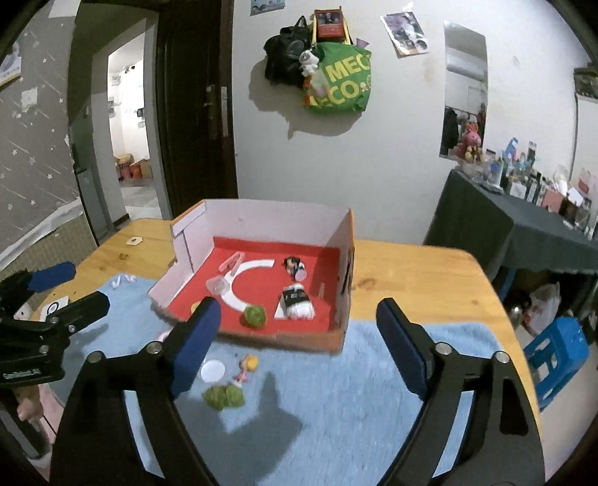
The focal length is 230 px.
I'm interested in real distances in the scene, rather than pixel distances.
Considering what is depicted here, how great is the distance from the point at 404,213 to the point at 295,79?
93.2cm

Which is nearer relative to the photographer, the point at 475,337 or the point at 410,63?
the point at 475,337

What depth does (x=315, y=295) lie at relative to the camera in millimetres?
349

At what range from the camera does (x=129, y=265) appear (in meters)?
0.42

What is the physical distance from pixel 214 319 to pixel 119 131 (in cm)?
517.1

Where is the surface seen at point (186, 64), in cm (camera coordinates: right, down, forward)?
(-58.5, -94.2, 85.0)

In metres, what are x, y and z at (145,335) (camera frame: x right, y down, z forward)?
(-0.223, 0.136, 0.268)

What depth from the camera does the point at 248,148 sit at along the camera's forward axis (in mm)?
1255

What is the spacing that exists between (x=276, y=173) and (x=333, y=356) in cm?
118.2

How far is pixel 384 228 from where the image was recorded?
4.342ft

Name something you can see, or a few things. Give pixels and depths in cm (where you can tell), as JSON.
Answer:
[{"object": "wooden table", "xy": [430, 277], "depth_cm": 38.4}, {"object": "small blonde doll", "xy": [247, 366], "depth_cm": 23.4}, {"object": "open cardboard box", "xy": [262, 219], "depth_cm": 41.1}, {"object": "dark clothed table", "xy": [523, 232]}, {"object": "blue stool", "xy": [561, 351]}, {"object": "white disc", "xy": [212, 371], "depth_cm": 23.6}]

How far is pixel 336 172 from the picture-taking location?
1.21 m

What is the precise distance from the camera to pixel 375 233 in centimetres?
135.2

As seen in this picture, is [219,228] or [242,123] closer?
[219,228]

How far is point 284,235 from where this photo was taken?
0.42 m

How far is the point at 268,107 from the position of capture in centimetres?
108.9

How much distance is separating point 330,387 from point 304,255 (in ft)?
0.82

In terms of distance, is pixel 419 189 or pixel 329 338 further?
pixel 419 189
